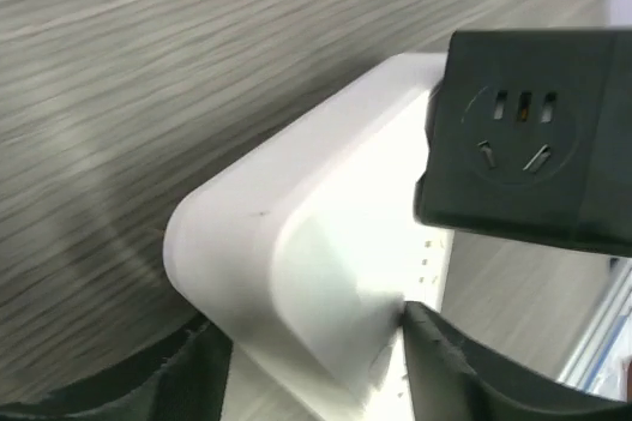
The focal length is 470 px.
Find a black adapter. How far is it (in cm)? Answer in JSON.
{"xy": [551, 138], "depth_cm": 12.1}
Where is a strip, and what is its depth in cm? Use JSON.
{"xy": [306, 278], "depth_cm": 10.7}
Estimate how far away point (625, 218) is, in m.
0.113
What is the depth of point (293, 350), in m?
0.114
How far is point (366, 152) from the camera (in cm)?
11.8
